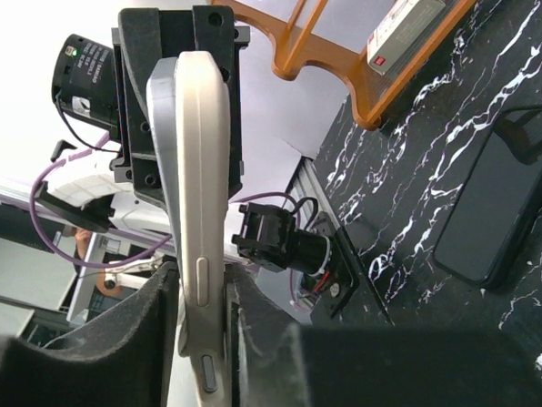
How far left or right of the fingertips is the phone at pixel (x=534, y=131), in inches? Best guess: 10.0 inches to the right.
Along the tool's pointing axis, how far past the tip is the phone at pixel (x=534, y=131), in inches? Around 6.4 inches forward.
